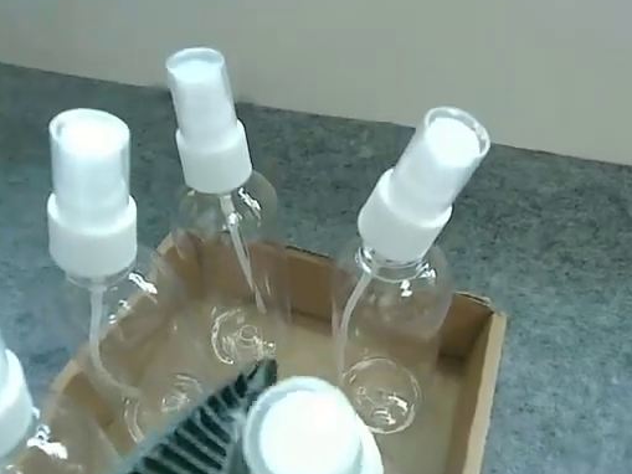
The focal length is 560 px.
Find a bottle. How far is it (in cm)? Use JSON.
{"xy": [392, 282], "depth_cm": 17.3}
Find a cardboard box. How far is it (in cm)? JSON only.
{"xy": [436, 453], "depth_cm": 23.1}
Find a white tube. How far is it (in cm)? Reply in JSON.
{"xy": [226, 205], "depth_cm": 19.2}
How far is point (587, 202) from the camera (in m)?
0.332
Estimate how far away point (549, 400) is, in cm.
24.8
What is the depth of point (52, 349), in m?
0.264
